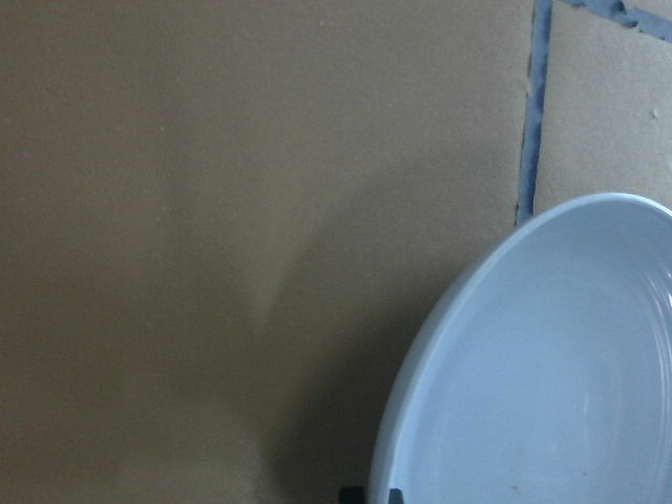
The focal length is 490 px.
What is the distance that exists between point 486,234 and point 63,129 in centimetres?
15.3

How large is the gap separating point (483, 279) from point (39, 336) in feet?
0.479

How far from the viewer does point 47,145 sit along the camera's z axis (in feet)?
0.434

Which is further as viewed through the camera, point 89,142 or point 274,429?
point 274,429

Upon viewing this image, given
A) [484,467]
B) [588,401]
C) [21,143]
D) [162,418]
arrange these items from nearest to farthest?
[21,143] → [162,418] → [484,467] → [588,401]

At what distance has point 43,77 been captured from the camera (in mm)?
131

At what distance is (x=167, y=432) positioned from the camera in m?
0.153

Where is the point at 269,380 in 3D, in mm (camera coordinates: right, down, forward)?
(-23, 43, 165)

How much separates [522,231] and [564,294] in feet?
0.121

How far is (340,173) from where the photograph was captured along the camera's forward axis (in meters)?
0.169

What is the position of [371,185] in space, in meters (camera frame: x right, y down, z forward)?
(0.013, -0.025, 0.174)

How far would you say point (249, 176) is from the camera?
6.14 inches

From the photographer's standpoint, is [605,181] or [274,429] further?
[605,181]

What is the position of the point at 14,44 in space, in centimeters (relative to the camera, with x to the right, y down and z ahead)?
(-8.5, -5.5, 12.7)

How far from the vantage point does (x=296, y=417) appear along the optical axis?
171mm

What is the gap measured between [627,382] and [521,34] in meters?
0.161

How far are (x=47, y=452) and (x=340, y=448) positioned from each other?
0.310ft

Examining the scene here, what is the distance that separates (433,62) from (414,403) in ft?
0.405

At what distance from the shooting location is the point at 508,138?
7.80 inches

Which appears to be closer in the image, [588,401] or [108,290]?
[108,290]

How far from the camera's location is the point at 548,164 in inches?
8.20

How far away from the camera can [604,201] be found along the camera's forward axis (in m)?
0.191

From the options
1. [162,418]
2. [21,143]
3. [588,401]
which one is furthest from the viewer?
[588,401]
